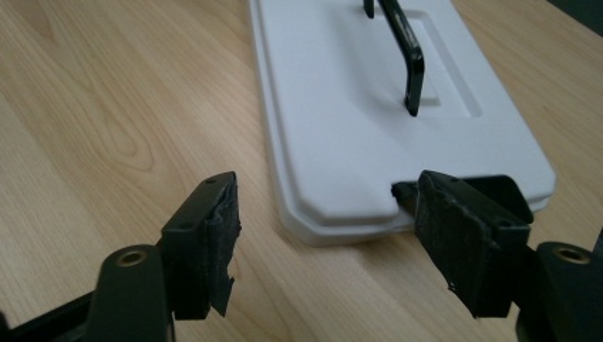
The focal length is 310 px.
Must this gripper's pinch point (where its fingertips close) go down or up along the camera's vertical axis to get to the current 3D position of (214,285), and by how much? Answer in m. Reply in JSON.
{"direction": "down", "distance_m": 0.021}

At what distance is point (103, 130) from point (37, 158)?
0.033 metres

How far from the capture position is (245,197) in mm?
176

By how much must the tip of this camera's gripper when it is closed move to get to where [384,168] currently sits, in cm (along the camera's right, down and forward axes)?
(3.7, -0.8, 5.7)

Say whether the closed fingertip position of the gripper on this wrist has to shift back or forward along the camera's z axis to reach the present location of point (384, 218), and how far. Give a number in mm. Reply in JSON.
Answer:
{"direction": "forward", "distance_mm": 49}

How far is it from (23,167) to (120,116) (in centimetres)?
5.3

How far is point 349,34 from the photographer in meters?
0.221

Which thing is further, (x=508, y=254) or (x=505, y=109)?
(x=505, y=109)

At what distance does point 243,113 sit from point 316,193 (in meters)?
0.082

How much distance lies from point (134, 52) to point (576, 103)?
379mm

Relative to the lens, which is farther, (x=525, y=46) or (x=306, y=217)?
(x=525, y=46)

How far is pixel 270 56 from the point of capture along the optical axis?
19.5cm

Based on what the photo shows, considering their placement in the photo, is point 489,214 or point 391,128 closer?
point 489,214

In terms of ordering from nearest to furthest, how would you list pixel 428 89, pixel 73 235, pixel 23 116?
pixel 73 235 → pixel 23 116 → pixel 428 89

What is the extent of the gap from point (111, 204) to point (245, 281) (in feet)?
0.260

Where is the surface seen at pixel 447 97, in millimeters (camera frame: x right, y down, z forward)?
(104, -52, 218)

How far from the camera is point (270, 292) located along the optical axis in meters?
0.155

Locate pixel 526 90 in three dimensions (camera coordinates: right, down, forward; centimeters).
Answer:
(20.7, -7.3, 28.0)

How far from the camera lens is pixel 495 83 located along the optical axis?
230mm

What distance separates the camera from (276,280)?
0.521 ft

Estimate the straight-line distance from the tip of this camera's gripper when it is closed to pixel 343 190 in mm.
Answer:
48

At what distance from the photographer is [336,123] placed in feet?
0.584

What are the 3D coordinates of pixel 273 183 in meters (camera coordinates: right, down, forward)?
(-0.015, 0.007, 0.174)

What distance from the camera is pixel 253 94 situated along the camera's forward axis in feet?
0.697

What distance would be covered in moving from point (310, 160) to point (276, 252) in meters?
0.053

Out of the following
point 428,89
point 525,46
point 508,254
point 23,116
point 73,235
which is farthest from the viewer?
point 525,46

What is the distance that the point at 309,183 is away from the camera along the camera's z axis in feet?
0.512
